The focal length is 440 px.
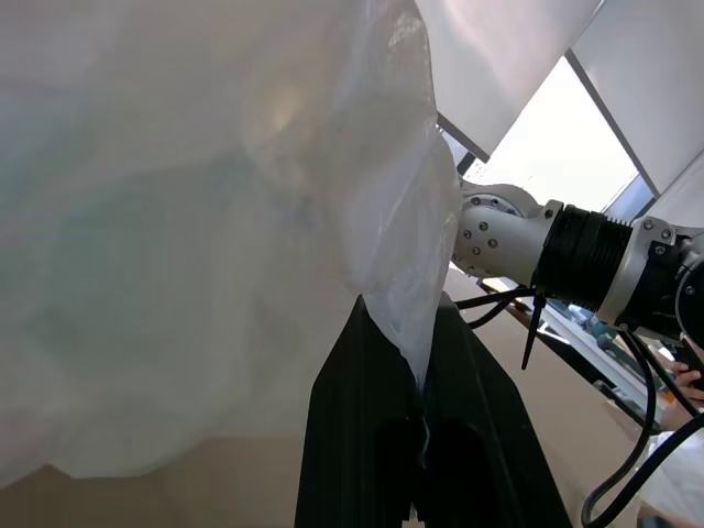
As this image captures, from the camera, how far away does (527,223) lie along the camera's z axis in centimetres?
26.2

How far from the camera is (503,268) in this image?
0.890ft

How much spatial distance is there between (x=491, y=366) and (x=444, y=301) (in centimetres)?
1.3

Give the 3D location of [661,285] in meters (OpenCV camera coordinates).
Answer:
(0.161, 0.010, 0.223)

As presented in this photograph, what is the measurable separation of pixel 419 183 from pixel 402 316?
0.024 m

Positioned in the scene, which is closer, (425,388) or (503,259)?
(425,388)

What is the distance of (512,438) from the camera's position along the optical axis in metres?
0.058

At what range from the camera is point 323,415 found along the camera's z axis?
0.207ft

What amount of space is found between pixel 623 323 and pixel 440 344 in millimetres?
223

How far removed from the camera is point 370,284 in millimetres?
77

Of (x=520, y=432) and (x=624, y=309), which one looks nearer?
(x=520, y=432)

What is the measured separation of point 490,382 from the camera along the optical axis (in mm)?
64

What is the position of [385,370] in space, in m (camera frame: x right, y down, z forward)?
(0.005, 0.016, 0.065)

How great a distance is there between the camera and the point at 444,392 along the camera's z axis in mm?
62

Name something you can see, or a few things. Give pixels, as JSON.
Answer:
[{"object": "film", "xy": [413, 319]}]

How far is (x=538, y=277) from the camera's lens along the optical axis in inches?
10.25
